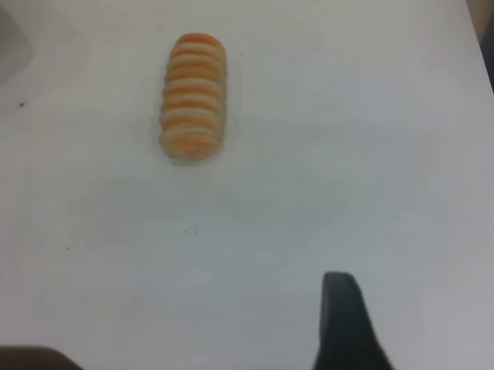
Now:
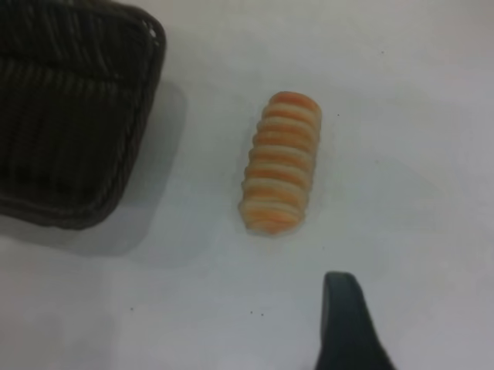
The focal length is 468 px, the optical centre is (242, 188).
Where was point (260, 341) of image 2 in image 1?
[196, 254]
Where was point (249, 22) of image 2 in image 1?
out of view
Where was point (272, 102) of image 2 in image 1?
[179, 43]
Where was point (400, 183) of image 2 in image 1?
[304, 106]
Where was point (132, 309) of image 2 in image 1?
[69, 246]
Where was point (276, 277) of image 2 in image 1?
[204, 198]
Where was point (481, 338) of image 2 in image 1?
[388, 220]
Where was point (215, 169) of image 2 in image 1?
[134, 113]
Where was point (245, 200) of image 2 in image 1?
[164, 131]
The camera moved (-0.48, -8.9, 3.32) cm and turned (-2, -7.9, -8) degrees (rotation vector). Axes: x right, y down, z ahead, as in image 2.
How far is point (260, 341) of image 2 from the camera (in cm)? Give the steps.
Same point in image 1: (196, 254)
Lens distortion: small
Corrected for the turn = (196, 254) rotated by (2, 7.9, 8) degrees = (253, 235)
Disparity in y = 235 − 341 = -106 px
Pixels from centre = 235 − 188 = 47 px
Depth = (focal length × move down − pixels from centre × move ahead) / disparity = (468 × (-8.9) − 47 × 3.32) / (-106) = (-4165.2 − 156.04) / (-106) = -4321.24 / (-106) = 40.8 cm
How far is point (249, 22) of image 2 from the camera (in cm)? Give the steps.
Same point in image 1: out of view, so can't triangulate
Depth ≈ 55.0 cm
